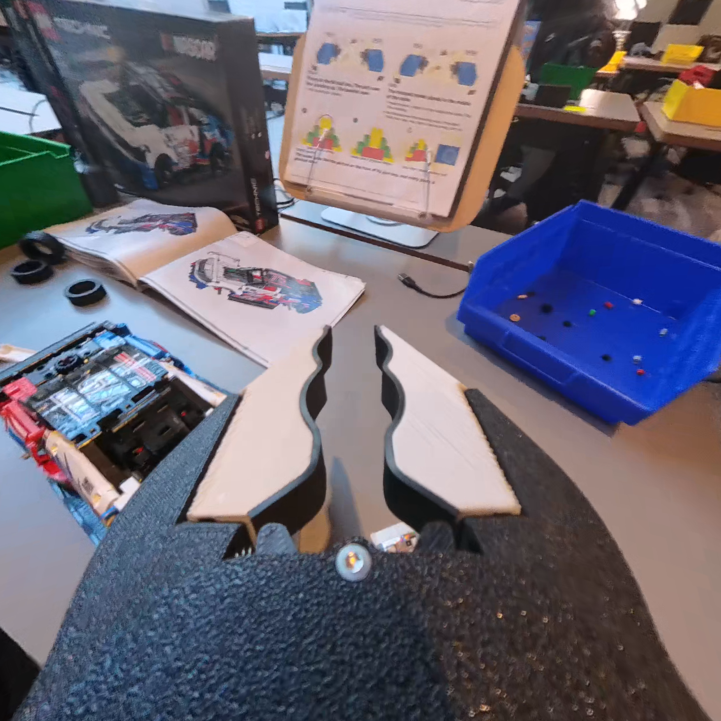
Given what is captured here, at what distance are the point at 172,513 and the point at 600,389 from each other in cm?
35.6

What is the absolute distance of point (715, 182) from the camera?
1225mm

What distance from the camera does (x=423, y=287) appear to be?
1.569 feet

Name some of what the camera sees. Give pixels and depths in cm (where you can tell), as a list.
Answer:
- partly built car model [92, 396]: 22.4 cm
- grey worktop [590, 494]
- blue plastic bin [570, 376]: 31.7 cm

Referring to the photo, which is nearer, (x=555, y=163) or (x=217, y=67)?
(x=217, y=67)

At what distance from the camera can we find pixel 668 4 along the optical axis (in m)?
3.561

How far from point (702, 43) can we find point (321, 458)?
606.6 centimetres

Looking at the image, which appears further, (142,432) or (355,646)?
(142,432)

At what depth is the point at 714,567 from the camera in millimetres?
245

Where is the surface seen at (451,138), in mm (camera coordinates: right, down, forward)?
(129, -319, 451)

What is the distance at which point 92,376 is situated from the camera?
24.2 cm

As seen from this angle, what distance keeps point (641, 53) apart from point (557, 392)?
18.084ft

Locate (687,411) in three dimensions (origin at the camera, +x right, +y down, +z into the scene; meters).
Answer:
(0.357, 0.054, 0.347)

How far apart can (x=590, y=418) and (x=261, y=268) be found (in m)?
0.464

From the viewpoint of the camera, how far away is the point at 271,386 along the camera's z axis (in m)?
0.097

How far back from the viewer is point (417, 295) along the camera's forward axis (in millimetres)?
466

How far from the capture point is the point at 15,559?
222mm

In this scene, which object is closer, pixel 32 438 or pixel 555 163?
pixel 32 438
